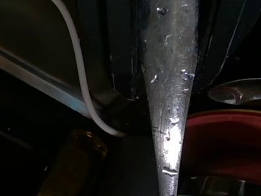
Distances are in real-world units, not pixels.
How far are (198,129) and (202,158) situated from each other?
4.8 cm

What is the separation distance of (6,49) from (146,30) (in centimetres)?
43.1

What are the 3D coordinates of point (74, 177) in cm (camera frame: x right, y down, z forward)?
(-9.7, 13.7, 50.5)

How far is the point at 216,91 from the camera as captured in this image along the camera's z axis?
26.3 cm

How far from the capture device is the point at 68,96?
473 mm

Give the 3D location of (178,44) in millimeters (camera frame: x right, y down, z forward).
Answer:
(11, -13, 74)

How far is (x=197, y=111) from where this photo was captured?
31.1 cm

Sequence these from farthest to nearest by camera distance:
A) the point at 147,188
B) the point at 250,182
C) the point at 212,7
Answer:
the point at 147,188
the point at 250,182
the point at 212,7

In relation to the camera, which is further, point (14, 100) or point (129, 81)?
point (14, 100)

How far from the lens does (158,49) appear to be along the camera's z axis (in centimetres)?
7.6

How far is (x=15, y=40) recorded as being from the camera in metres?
0.466

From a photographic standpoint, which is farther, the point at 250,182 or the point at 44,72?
the point at 44,72

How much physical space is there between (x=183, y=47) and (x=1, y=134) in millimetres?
505

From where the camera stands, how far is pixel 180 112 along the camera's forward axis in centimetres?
8.4

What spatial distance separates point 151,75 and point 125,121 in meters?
0.354

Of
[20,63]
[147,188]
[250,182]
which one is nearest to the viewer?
[250,182]

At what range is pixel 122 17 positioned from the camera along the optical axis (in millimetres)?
73

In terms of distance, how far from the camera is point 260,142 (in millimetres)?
309

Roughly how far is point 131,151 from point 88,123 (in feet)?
0.370

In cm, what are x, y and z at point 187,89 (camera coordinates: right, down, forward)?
(1.5, -0.2, 7.9)

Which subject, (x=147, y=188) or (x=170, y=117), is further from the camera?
(x=147, y=188)

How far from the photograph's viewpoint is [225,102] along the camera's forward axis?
0.278 metres
